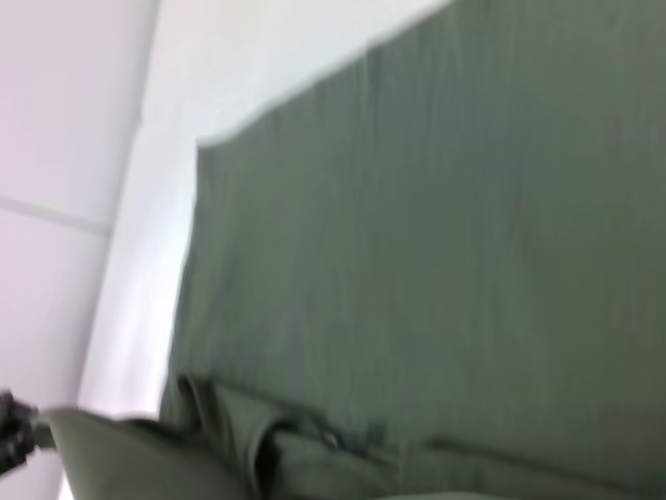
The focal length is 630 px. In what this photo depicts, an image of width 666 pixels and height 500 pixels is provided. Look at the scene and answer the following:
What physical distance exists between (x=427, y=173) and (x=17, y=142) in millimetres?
672

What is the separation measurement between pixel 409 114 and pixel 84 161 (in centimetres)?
63.5

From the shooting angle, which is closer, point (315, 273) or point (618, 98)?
point (618, 98)

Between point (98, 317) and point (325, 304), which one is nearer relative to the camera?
point (325, 304)

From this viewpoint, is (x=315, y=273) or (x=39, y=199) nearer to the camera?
(x=315, y=273)

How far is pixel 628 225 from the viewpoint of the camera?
0.269 metres

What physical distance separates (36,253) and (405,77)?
2.084 feet

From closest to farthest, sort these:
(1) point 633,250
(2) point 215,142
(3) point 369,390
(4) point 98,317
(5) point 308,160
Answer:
(1) point 633,250 → (3) point 369,390 → (5) point 308,160 → (2) point 215,142 → (4) point 98,317

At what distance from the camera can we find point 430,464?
31.7cm

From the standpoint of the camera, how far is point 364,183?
0.423 metres

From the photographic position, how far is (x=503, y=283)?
0.311 metres

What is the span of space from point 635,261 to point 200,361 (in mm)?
392

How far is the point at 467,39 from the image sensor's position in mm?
374

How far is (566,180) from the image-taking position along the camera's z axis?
0.297 metres

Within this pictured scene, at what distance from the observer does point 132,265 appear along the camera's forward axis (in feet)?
2.522

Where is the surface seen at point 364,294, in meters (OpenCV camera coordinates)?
(0.016, 0.026, 0.397)

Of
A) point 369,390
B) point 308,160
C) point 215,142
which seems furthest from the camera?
point 215,142

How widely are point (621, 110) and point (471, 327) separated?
0.401 feet

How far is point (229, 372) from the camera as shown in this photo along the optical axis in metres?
0.512

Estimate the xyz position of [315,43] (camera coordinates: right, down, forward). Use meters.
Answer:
(-0.019, -0.172, 0.521)

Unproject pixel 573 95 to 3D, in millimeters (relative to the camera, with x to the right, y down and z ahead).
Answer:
(113, -75, 305)

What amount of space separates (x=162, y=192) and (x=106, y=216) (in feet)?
0.684

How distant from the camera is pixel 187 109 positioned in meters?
0.733
